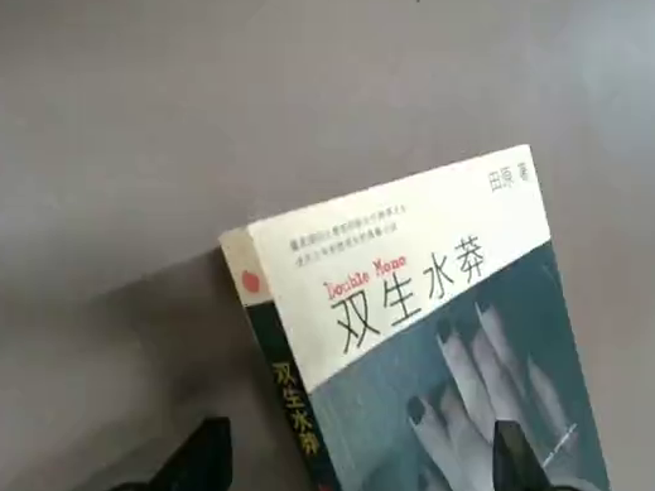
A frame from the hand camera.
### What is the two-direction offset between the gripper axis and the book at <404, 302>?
Right: 1.3 cm and up: 3.8 cm

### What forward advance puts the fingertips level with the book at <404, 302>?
2.2 cm

